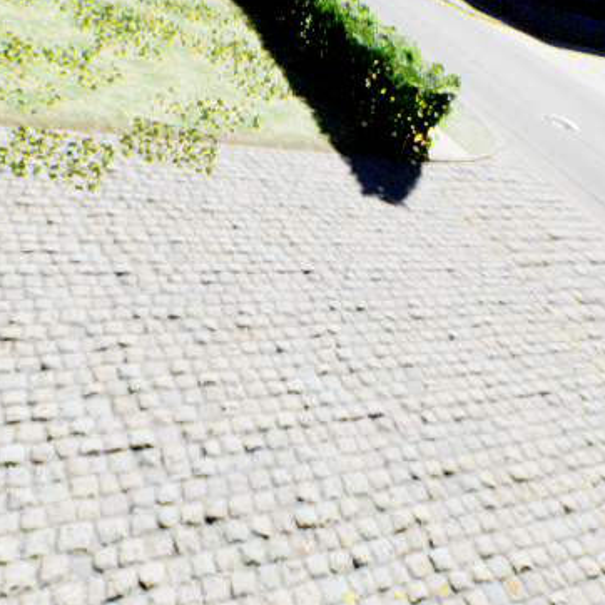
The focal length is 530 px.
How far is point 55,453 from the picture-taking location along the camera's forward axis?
4803 millimetres

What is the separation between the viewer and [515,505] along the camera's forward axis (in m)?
5.53

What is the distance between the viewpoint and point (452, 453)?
19.1ft

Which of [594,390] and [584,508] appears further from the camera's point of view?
[594,390]

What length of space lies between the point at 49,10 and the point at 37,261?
9814 millimetres

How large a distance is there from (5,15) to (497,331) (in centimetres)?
1263

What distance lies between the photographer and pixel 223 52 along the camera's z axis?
13.9 meters

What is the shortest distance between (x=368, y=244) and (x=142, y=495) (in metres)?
5.27

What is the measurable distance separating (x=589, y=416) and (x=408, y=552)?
3396 millimetres

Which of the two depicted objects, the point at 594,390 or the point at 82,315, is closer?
the point at 82,315

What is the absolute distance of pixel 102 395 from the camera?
17.6 feet

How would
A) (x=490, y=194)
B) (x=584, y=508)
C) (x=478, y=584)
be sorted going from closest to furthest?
(x=478, y=584)
(x=584, y=508)
(x=490, y=194)

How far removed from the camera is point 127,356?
227 inches

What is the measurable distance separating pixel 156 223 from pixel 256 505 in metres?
4.40

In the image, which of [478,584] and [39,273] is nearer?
[478,584]

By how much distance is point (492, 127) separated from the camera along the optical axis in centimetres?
1456

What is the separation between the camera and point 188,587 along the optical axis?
4257 mm

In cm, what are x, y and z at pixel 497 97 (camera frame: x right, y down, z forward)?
(636, -670, 1711)

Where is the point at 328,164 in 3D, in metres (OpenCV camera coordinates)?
(0.52, -2.72, 10.42)

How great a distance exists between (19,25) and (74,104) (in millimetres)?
3965

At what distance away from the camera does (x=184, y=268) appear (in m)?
7.08

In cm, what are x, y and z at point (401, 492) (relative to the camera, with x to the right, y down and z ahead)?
(99, 187, 533)

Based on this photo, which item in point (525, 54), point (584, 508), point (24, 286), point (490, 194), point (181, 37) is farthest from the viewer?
point (525, 54)
